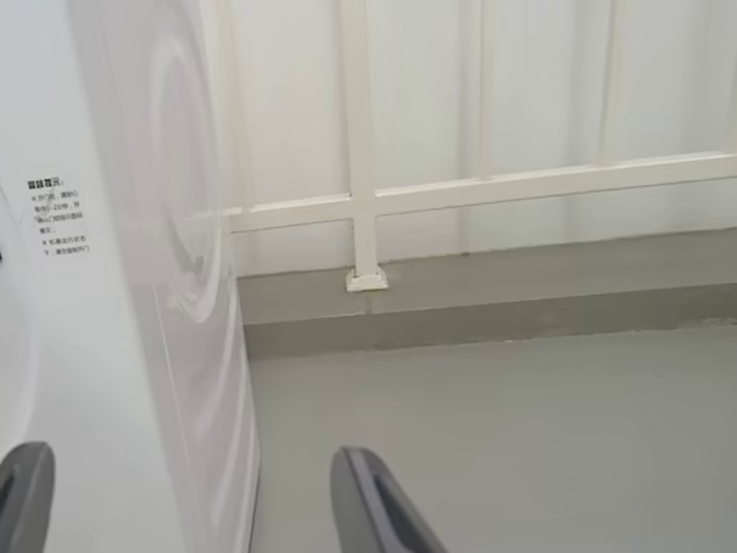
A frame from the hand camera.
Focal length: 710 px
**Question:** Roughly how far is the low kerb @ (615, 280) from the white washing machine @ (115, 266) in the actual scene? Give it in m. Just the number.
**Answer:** 0.977

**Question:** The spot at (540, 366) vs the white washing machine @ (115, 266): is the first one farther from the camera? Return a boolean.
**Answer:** True

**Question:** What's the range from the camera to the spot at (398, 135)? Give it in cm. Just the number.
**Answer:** 120.7

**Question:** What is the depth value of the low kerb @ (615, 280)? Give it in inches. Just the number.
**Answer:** 48.4

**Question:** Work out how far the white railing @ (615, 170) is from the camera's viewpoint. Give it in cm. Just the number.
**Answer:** 120.9

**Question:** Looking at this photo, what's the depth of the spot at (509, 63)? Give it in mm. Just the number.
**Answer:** 1173

